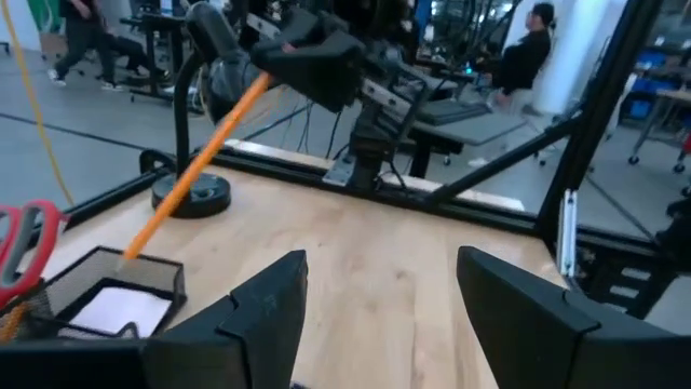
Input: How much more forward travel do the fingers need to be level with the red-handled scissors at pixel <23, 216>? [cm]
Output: 14.9cm
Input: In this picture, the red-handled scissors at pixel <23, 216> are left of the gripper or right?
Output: left
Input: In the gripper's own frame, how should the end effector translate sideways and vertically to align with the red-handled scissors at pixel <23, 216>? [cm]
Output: left by 26.2cm, down by 4.9cm
